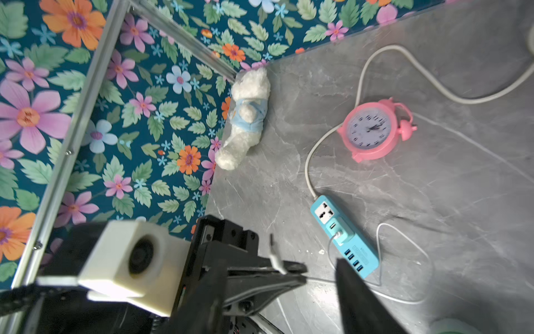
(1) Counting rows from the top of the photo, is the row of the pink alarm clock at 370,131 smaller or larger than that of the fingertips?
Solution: Smaller.
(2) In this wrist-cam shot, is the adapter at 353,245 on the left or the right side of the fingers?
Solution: Right.
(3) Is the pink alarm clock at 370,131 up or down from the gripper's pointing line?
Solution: Down.
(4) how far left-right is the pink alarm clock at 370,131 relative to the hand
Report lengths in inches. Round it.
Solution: Right: 7 inches.
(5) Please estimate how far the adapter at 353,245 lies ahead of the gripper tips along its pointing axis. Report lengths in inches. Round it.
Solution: 8 inches.
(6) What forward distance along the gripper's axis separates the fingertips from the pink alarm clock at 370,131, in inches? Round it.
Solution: 12 inches.
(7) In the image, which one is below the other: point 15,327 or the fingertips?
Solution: Point 15,327.
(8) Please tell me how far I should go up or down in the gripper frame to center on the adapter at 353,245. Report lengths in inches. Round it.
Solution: Down: 8 inches.
